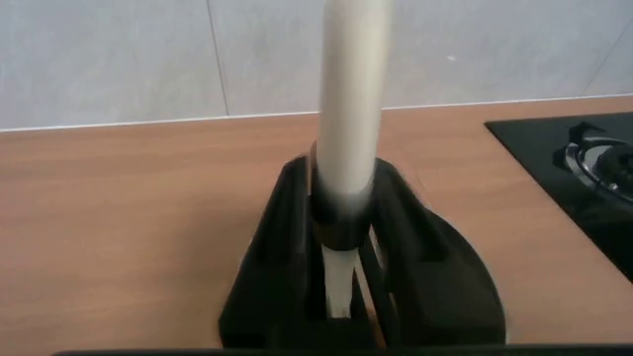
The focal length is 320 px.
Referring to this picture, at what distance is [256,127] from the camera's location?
23.58 inches

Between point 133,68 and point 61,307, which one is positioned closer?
point 61,307

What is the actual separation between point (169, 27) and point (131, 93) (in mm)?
152

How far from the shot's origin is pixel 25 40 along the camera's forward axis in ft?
1.637

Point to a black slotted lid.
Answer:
(467, 289)

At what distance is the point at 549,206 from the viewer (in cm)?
50.0

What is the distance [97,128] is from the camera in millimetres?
565

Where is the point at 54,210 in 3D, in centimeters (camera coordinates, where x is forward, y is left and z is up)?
(42.8, 35.1, -3.8)

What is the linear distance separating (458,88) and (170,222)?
607mm

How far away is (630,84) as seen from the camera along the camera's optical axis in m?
0.744

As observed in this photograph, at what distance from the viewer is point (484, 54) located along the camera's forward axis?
62.8 centimetres

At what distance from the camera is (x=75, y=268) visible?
368mm

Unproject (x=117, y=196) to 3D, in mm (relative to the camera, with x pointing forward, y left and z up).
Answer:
(452, 281, -20)

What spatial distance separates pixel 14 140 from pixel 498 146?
850 mm

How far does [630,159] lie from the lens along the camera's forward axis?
568mm

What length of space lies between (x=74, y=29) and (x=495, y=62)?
0.753 meters

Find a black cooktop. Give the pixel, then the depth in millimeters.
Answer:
(584, 163), 566 millimeters

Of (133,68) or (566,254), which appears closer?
(566,254)

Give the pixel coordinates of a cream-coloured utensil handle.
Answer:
(349, 109)

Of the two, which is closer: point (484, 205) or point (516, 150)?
point (484, 205)
